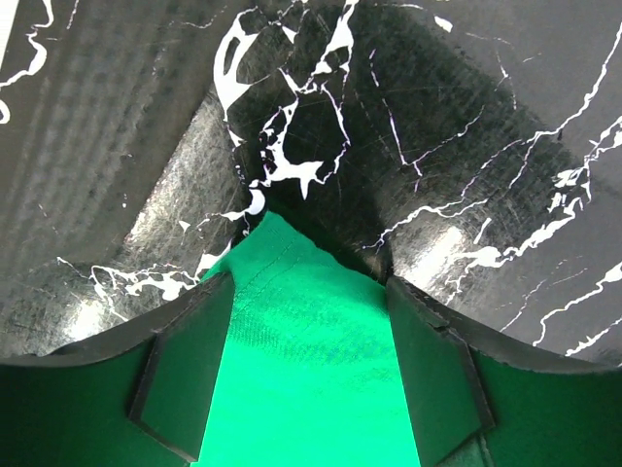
The depth at the green cloth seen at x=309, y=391 is 181 mm.
